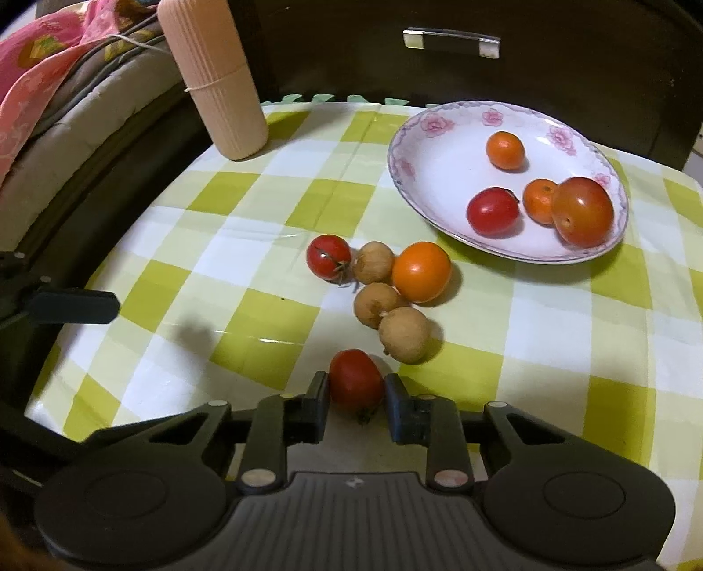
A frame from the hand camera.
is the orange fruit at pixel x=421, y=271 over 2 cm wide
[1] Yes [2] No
1
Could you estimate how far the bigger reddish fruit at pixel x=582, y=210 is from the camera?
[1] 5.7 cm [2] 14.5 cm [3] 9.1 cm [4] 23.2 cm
2
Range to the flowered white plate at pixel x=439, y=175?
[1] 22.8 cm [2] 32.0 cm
1
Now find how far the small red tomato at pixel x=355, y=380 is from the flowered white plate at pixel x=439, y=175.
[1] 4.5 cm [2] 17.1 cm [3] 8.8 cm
2
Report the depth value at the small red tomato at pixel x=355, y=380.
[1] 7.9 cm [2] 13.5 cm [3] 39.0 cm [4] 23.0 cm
2
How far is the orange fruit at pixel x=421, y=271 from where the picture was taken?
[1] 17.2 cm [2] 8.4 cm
1
